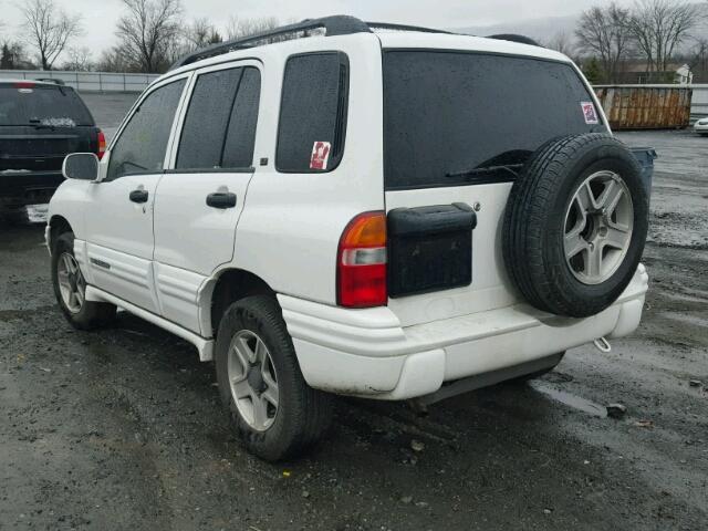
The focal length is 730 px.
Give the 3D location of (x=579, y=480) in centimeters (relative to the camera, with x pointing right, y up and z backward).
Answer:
(103, -99, -337)

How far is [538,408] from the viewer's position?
4.18 m

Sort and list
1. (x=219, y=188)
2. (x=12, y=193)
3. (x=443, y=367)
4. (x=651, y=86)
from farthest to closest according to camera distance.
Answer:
(x=651, y=86) > (x=12, y=193) > (x=219, y=188) > (x=443, y=367)

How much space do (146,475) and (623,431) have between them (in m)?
2.43

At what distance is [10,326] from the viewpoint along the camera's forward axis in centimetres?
578

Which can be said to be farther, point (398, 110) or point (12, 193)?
point (12, 193)

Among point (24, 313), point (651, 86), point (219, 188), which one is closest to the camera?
point (219, 188)

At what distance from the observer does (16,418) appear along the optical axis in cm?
406

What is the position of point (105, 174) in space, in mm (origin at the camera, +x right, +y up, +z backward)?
(-1641, 603, -4855)

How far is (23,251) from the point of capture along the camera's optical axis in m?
8.80

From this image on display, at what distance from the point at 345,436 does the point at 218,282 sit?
40.6 inches

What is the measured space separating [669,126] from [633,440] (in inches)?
1375

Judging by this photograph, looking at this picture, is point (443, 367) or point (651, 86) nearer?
point (443, 367)

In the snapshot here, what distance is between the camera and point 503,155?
330cm

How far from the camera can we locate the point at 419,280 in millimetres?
3035

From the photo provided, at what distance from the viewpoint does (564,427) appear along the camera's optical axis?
393 cm

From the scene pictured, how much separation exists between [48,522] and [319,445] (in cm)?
124

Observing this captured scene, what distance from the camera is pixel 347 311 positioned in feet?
9.57

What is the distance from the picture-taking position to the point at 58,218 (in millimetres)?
5605

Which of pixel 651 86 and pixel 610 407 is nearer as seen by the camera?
pixel 610 407

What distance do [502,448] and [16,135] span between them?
25.7 feet

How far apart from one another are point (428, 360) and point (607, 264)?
103cm

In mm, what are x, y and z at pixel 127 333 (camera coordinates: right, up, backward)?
(-1723, -518, -5598)
